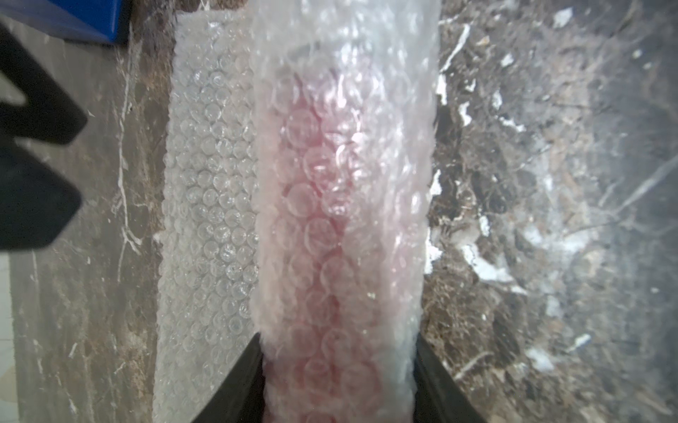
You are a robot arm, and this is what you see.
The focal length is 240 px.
Input: how far the point at (x=456, y=94) from the point at (x=598, y=231)
(Unit: centimetres) Tell me briefly.
Output: The distance is about 7.0 centimetres.
Input: What's the depth to the point at (x=531, y=190), in centimetres? Tell me briefly.
Output: That's 9.1 centimetres.
Input: Depth reading at the point at (x=102, y=313), in centimetres? Tell me briefly.
Output: It's roughly 22.9 centimetres from the lens.
Input: What is the depth value of the point at (x=561, y=27), in centimetres? Tell me briefly.
Output: Close to 8.7 centimetres.
Input: Is the point at (x=616, y=163) nearer than 3.3 centimetres to the camera or not?
Output: No.
Input: dist the point at (x=102, y=313) to the point at (x=98, y=96), in centimetres? Tell me briefly.
Output: Around 19.5 centimetres, point to point.
